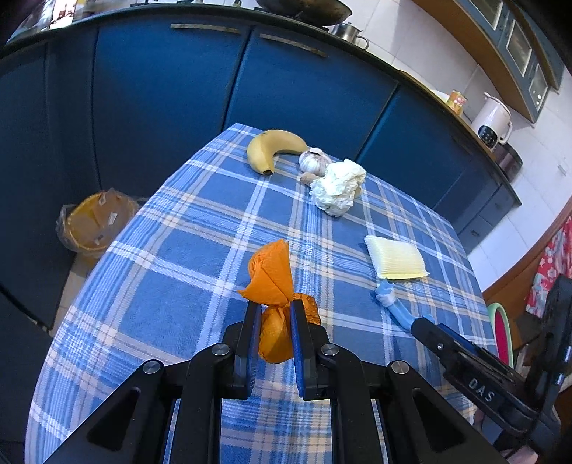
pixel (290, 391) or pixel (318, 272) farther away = Pixel (318, 272)
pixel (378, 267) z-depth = 23 centimeters
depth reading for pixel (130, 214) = 51 centimeters
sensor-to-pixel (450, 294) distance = 27 centimeters
